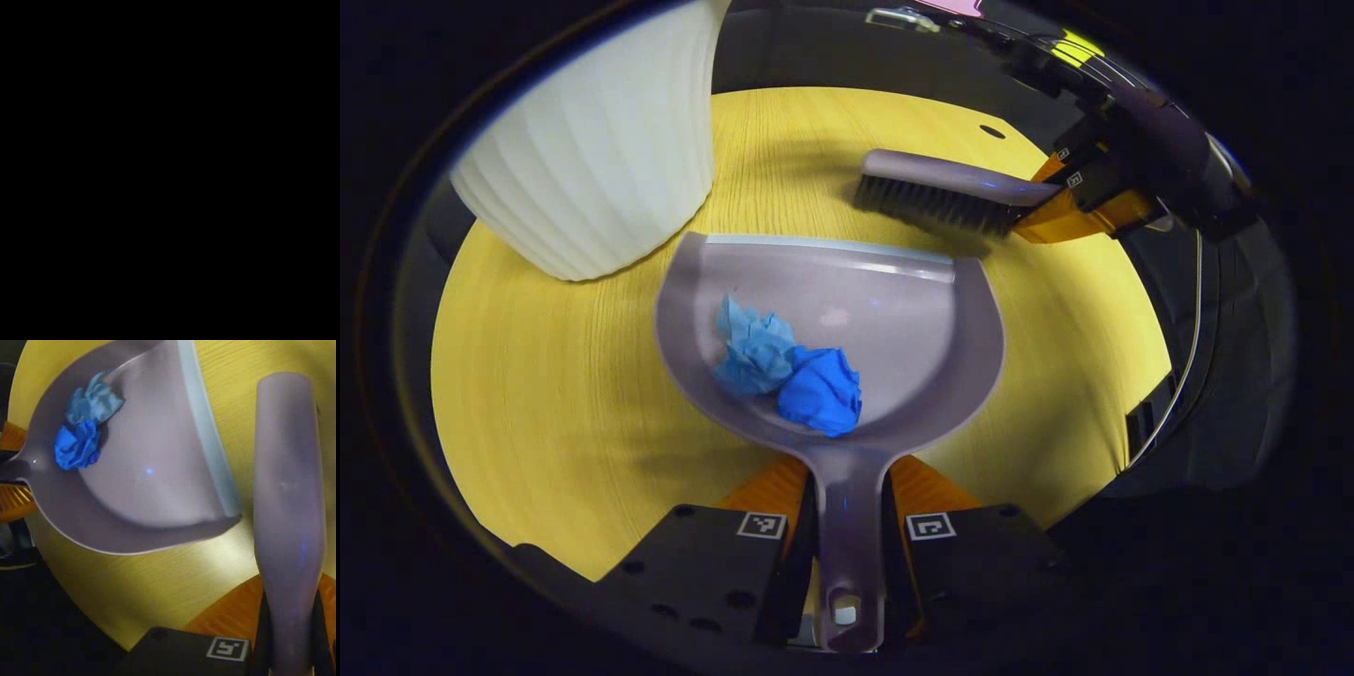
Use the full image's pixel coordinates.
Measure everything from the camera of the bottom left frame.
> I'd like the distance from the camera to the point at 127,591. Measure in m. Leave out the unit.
0.292
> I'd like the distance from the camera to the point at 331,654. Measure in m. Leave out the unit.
0.056
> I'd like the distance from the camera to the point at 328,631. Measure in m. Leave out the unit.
0.069
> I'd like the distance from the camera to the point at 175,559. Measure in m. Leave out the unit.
0.249
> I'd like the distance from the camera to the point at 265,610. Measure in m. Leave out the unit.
0.100
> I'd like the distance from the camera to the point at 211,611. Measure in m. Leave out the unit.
0.108
